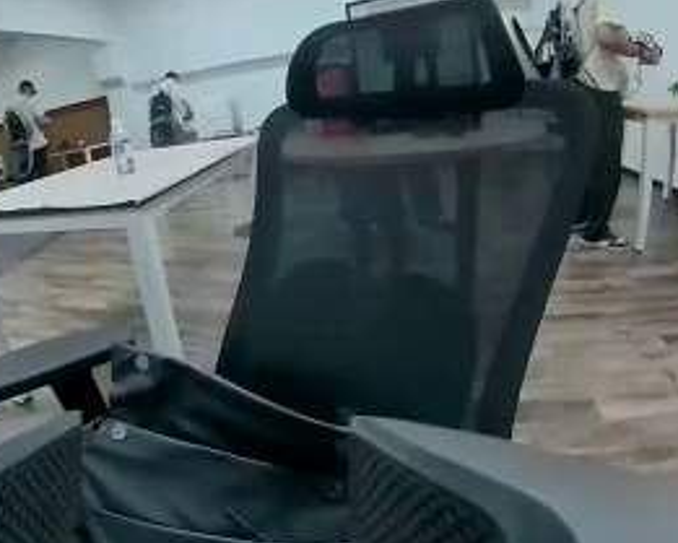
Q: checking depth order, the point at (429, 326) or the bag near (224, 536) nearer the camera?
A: bag near (224, 536)
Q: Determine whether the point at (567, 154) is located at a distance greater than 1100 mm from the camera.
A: nope
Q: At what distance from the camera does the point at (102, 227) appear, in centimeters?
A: 78.7
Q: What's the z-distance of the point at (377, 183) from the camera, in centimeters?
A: 58.8
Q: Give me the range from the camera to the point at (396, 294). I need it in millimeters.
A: 556
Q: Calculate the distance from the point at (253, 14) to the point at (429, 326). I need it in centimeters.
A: 487.9
